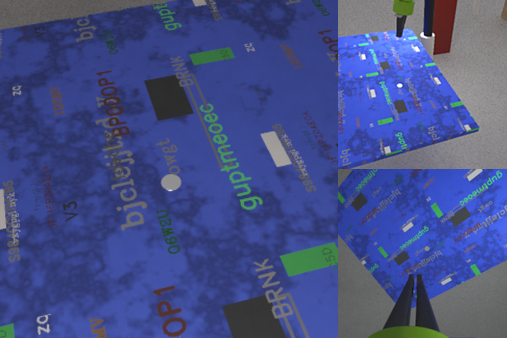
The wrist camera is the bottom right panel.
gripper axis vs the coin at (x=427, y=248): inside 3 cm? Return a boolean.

False

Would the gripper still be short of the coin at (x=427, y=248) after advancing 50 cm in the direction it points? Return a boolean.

False

